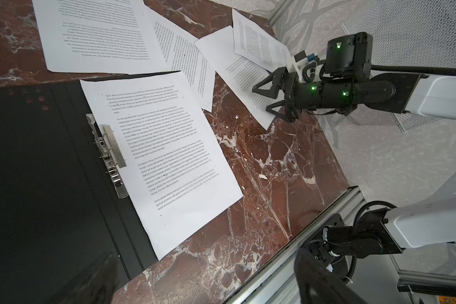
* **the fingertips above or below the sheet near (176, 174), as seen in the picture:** below
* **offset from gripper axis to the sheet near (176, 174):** left 2 inches, down 4 inches
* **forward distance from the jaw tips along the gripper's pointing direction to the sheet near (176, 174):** 9 inches
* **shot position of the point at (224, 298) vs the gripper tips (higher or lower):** lower
